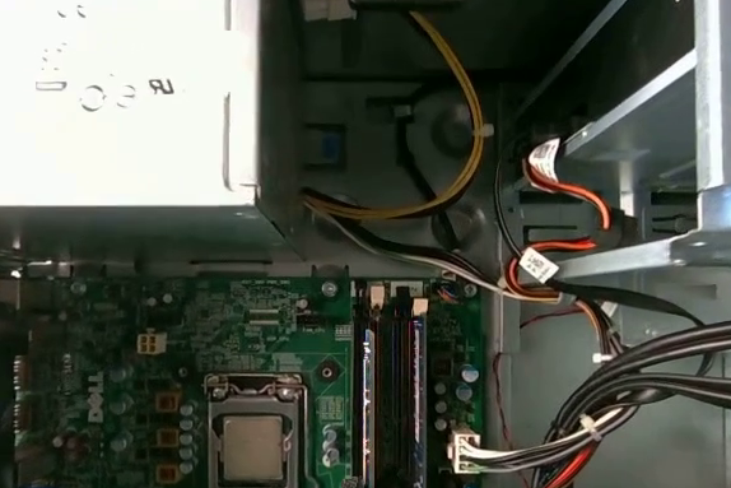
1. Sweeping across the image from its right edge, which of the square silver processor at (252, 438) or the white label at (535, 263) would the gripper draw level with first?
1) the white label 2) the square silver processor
1
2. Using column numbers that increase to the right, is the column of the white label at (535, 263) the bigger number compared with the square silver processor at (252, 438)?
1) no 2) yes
2
